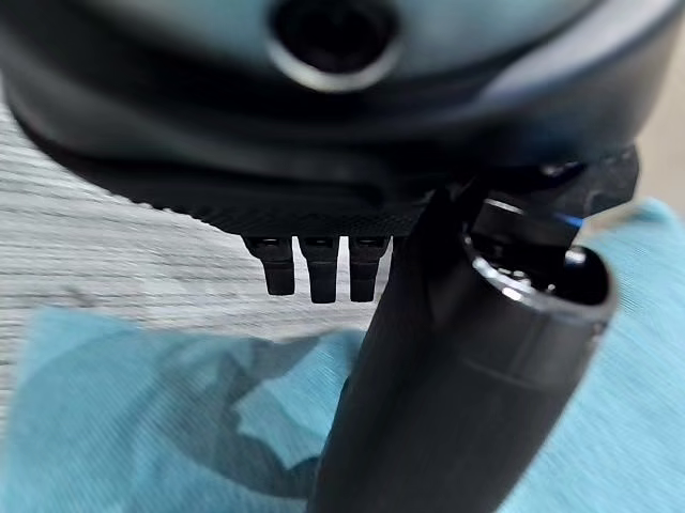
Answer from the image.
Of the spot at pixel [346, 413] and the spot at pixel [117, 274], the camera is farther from the spot at pixel [117, 274].
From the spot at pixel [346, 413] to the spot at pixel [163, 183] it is 6 cm.
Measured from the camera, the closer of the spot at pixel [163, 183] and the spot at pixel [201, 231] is the spot at pixel [163, 183].
